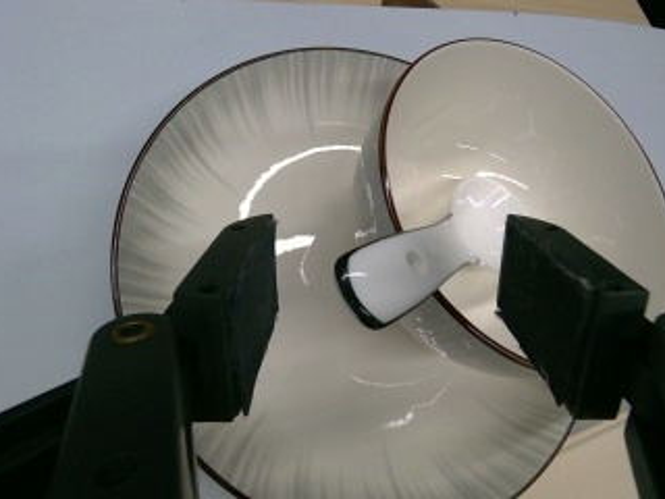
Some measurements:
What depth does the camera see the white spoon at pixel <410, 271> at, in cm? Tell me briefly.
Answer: The camera is separated from the white spoon at pixel <410, 271> by 9.9 centimeters.
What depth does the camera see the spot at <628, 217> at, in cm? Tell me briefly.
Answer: The camera is separated from the spot at <628, 217> by 15.7 centimeters.
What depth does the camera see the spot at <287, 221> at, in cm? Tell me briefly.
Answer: The camera is separated from the spot at <287, 221> by 18.2 centimeters.
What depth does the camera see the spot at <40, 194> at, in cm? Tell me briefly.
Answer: The camera is separated from the spot at <40, 194> by 16.8 centimeters.
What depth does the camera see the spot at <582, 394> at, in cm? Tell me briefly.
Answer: The camera is separated from the spot at <582, 394> by 7.4 centimeters.
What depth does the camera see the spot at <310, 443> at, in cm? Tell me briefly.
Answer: The camera is separated from the spot at <310, 443> by 15.3 centimeters.
